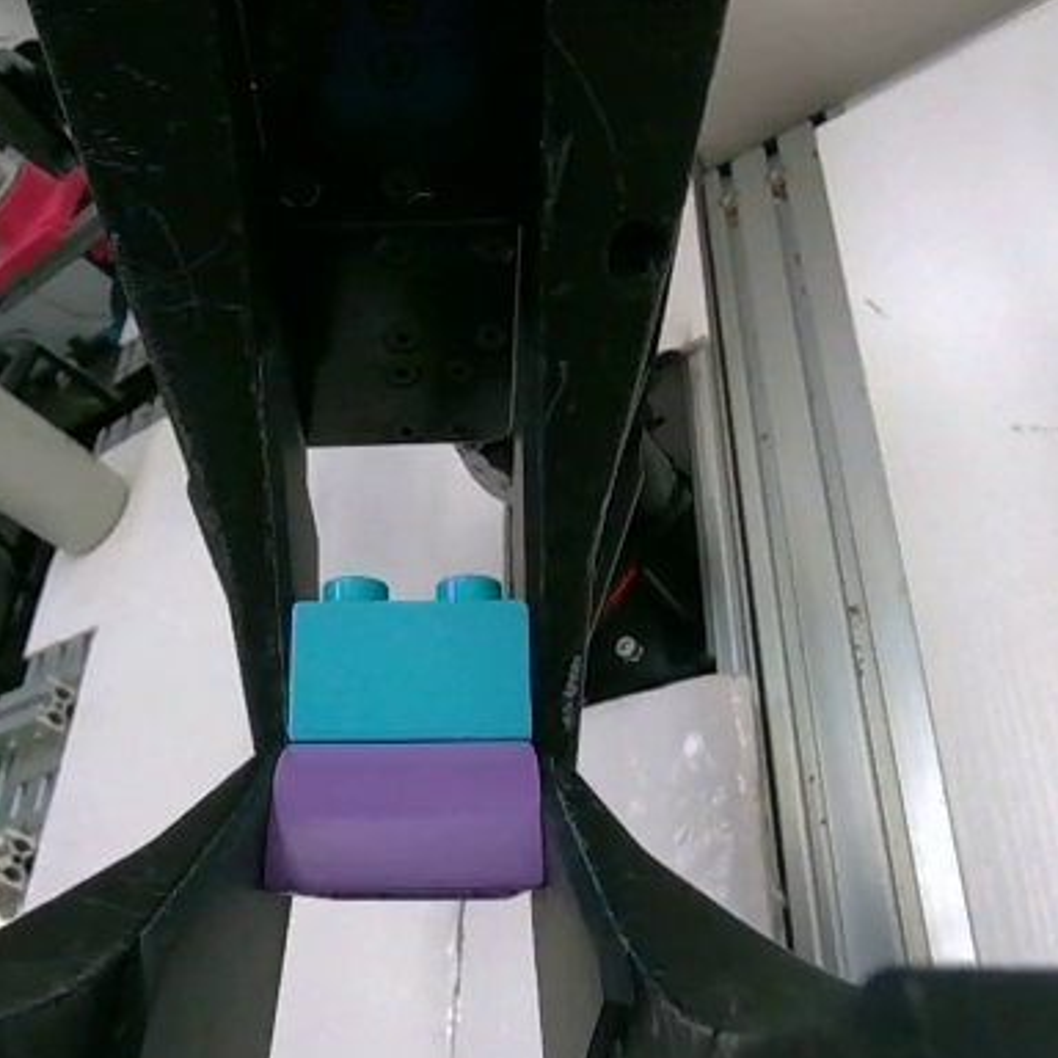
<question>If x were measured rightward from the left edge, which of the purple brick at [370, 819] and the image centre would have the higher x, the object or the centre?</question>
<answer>the centre</answer>
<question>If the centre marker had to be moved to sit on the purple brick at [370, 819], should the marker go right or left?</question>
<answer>left</answer>
